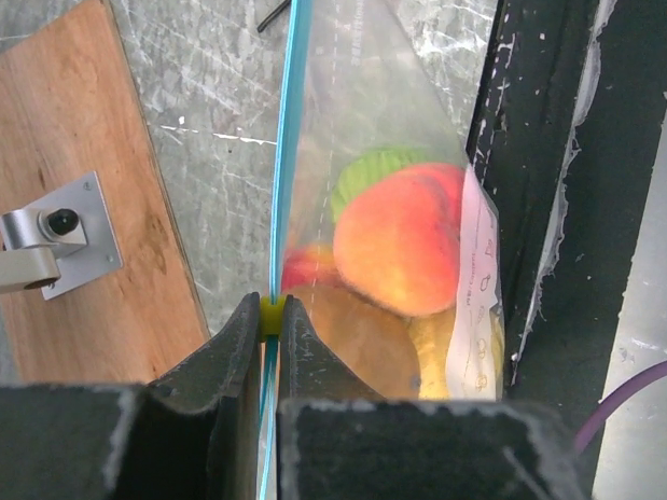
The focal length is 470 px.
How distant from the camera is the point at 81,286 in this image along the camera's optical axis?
0.432 meters

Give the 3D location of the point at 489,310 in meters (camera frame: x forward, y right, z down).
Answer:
(0.234, 0.076, 0.030)

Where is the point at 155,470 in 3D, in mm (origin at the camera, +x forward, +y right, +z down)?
(36, -14, 18)

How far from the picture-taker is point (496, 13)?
14.32 inches

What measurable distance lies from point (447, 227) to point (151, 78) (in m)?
0.347

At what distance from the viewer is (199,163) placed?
0.421m

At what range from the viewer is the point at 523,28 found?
35.8cm

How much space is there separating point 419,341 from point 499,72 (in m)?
0.243

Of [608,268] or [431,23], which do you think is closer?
[608,268]

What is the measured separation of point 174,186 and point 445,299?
0.983ft

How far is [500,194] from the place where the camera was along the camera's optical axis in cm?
35.9

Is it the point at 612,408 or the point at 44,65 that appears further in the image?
the point at 44,65

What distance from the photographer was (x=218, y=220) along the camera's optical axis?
41.5 centimetres

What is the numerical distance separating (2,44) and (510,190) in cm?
54.4

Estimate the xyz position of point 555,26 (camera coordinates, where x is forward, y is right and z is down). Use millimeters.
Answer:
(353, 162, -164)

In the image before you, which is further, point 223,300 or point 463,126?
point 223,300

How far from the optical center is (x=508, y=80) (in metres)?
0.360

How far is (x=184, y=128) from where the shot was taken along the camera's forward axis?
0.425 m

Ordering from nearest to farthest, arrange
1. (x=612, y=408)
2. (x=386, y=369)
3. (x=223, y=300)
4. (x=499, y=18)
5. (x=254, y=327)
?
(x=254, y=327)
(x=386, y=369)
(x=612, y=408)
(x=499, y=18)
(x=223, y=300)

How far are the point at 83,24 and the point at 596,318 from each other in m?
0.523

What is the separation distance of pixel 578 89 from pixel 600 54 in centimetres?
2.8

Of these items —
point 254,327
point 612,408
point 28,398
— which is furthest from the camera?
point 612,408

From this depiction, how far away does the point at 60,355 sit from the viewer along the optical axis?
17.19 inches
